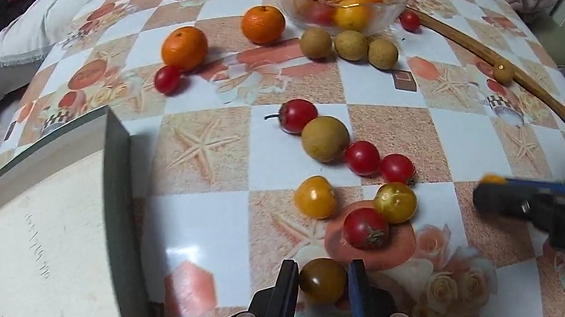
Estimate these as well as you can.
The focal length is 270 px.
With y pointing up, when moving the mouse from the stemmed red tomato at pixel (298, 115) to the dark olive-brown cherry tomato at pixel (323, 279), is the vertical offset positive or negative? Negative.
If someone viewed this photo upside down, would the dark olive-brown cherry tomato at pixel (323, 279) look higher than the red cherry tomato at pixel (365, 227) to them? Yes.
